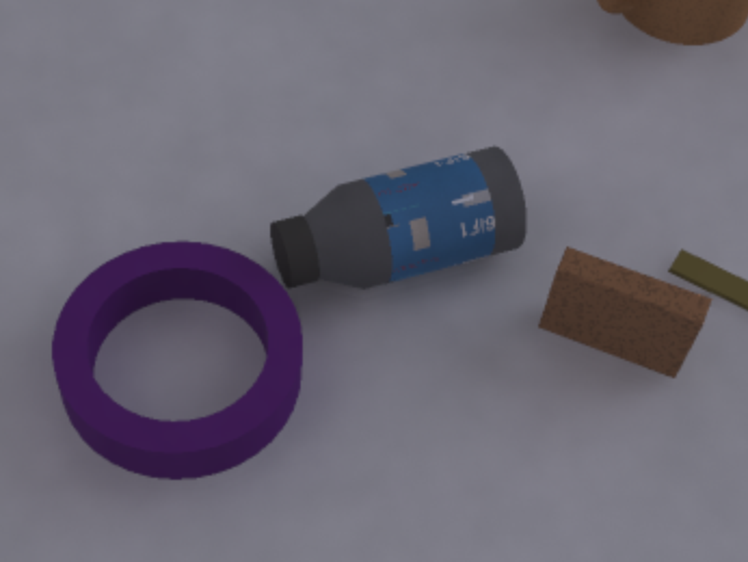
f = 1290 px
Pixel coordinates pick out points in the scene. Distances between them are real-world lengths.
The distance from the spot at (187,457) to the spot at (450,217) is 15.4 centimetres.
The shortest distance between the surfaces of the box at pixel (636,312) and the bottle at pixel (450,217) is 2.3 centimetres.
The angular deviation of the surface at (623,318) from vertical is 0°.
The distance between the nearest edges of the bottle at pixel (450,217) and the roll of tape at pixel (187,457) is 0.5 centimetres.
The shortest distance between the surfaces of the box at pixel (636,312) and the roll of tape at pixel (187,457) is 10.7 centimetres.
